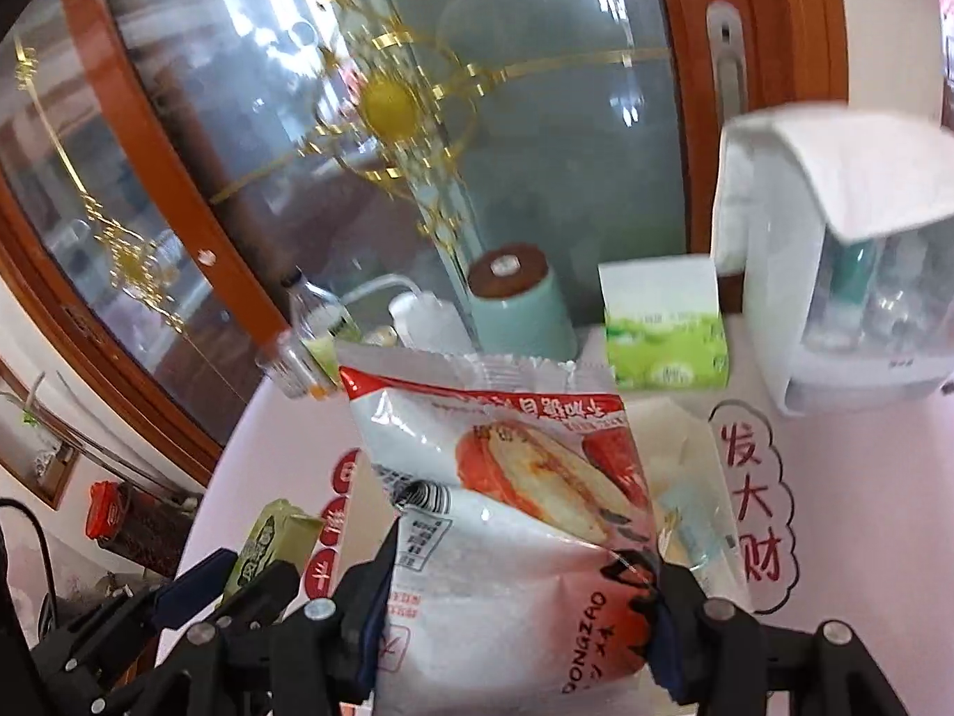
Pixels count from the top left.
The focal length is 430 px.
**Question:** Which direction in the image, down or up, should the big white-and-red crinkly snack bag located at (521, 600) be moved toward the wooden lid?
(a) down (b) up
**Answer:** (b)

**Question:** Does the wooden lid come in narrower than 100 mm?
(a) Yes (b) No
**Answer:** (a)

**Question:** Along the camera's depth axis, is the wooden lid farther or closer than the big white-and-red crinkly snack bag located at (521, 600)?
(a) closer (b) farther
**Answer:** (b)

